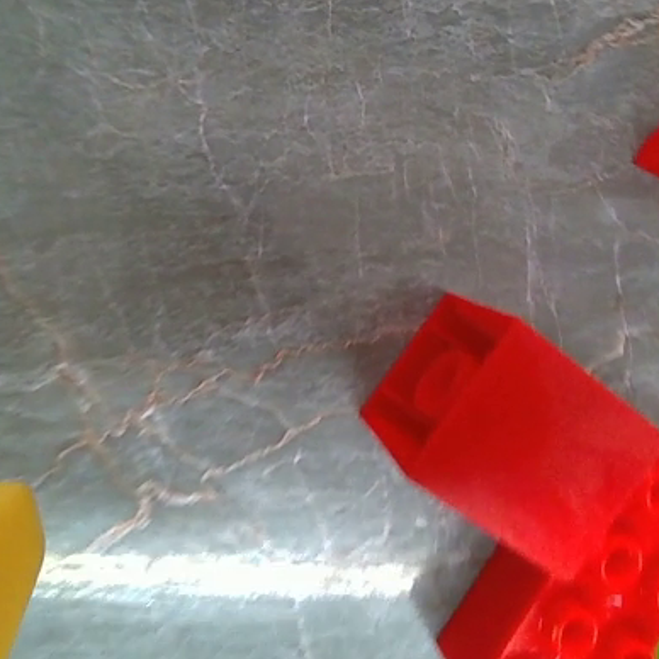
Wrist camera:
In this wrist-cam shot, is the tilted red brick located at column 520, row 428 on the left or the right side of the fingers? right
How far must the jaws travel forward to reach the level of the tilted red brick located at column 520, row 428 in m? 0.019 m
